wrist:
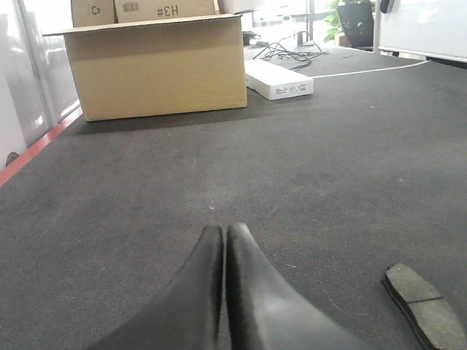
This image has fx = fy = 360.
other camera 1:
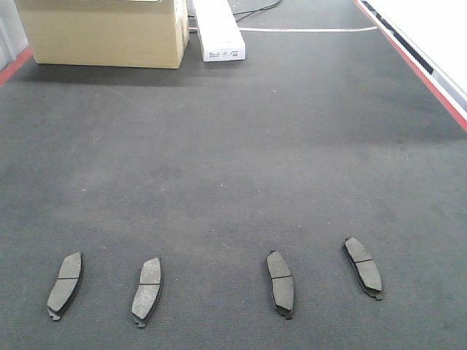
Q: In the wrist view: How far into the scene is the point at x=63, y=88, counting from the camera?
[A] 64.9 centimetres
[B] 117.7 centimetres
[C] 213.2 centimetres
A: B
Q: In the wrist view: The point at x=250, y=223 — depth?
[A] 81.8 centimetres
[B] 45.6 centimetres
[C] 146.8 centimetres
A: B
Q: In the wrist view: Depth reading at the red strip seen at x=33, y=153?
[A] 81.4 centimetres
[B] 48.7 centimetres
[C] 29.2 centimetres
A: A
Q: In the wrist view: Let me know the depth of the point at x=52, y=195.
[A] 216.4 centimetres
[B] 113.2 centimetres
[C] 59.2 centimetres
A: C
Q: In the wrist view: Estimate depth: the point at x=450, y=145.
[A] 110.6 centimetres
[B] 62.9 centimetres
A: B
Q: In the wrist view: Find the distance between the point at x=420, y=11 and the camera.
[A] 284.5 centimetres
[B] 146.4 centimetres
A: B
